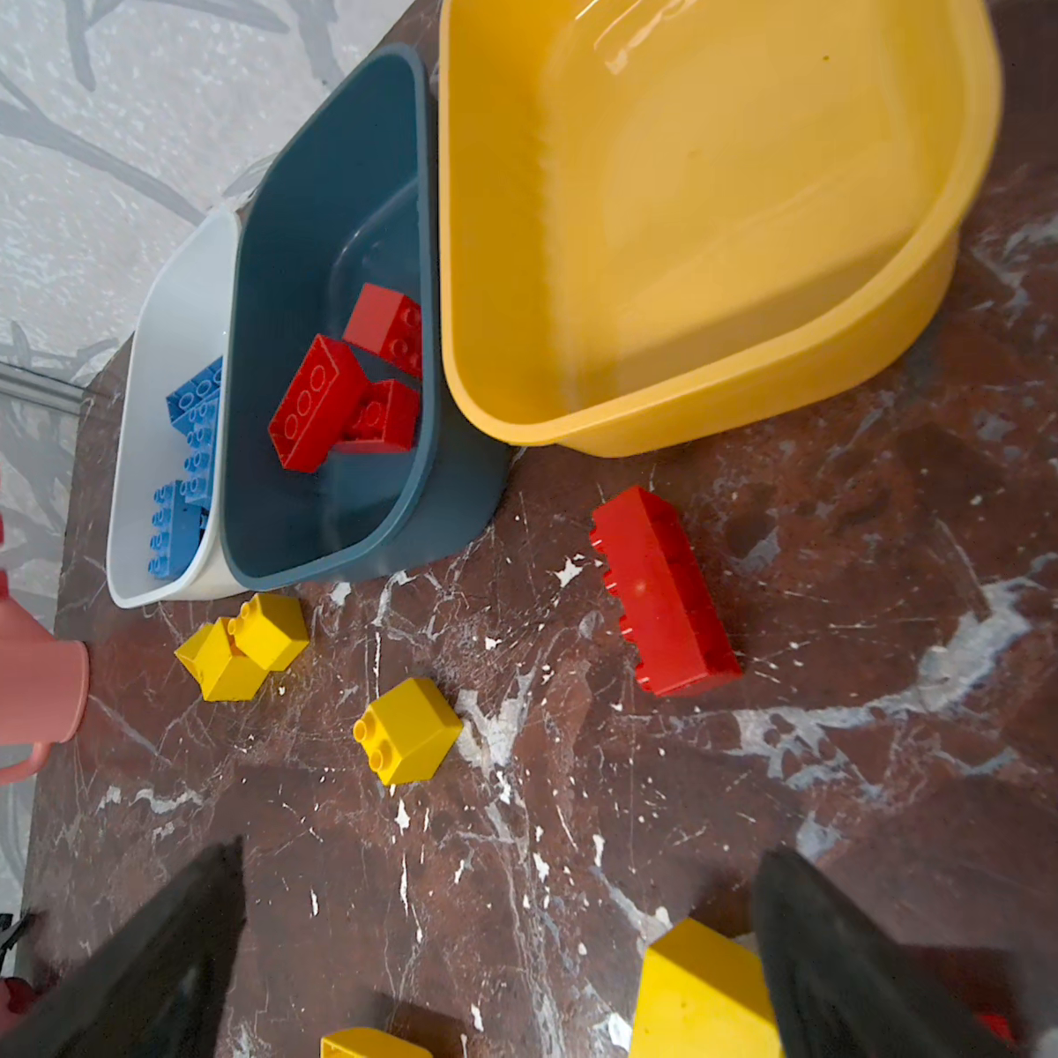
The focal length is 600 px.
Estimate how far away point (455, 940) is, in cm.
25.9
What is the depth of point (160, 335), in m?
0.475
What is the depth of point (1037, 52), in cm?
17.7
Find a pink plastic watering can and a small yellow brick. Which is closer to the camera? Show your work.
Pink plastic watering can: pixel (3, 685), depth ≈ 54.1 cm
Small yellow brick: pixel (408, 729), depth ≈ 26.7 cm
Compare the depths: 26.7 < 54.1
Closer: small yellow brick
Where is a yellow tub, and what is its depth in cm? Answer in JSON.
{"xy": [714, 170], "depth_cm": 23.6}
